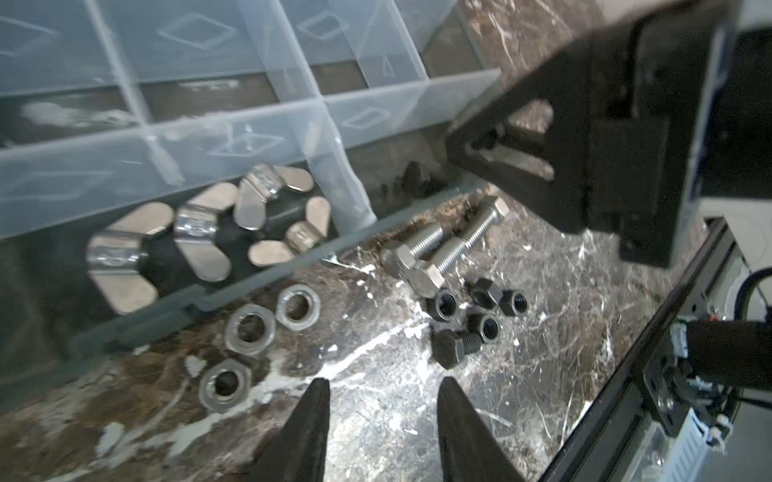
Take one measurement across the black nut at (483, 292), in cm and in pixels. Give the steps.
True size ≈ 2.1 cm
Edge pixels: (474, 285), (498, 303)
Size in pixels = √((498 − 474)² + (303 − 285)²) = 30 px
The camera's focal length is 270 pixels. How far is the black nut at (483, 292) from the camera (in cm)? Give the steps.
Distance from the camera = focal length × true size ÷ size in pixels = 270 × 2.1 ÷ 30 = 18.9 cm
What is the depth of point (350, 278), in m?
0.18
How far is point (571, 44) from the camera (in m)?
0.09
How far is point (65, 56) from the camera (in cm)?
12.5
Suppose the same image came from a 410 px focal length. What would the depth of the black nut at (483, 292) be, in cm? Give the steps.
Distance from the camera = focal length × true size ÷ size in pixels = 410 × 2.1 ÷ 30 = 28.7 cm
